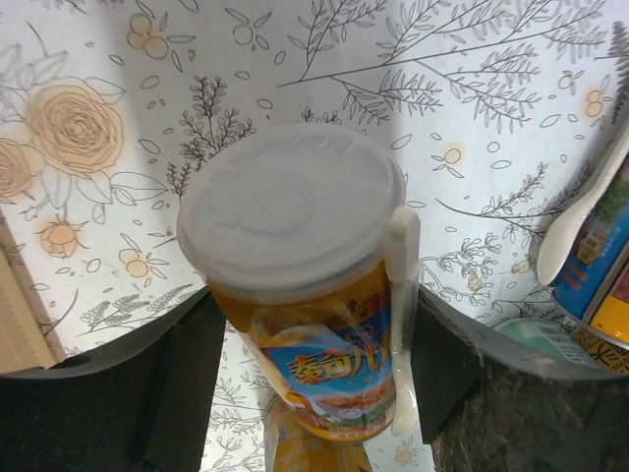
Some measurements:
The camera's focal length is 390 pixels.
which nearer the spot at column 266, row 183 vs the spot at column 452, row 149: The spot at column 266, row 183.
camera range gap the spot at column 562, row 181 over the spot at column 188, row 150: 3 cm.
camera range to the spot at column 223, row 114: 17 cm.
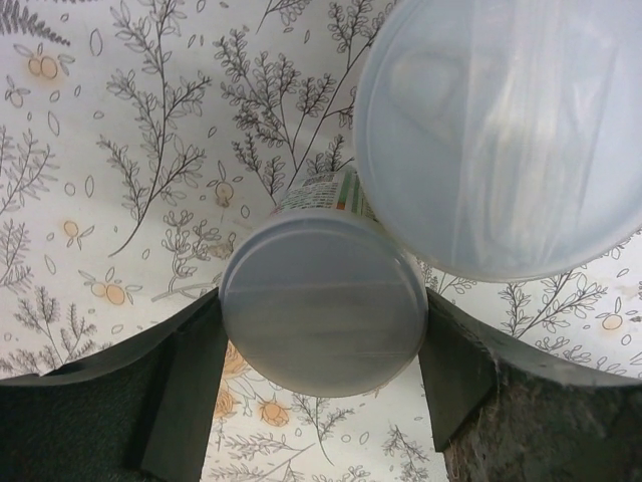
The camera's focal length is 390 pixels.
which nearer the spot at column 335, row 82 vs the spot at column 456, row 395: The spot at column 456, row 395.
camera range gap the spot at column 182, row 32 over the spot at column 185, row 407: 6 cm.
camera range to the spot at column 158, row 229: 20 cm.
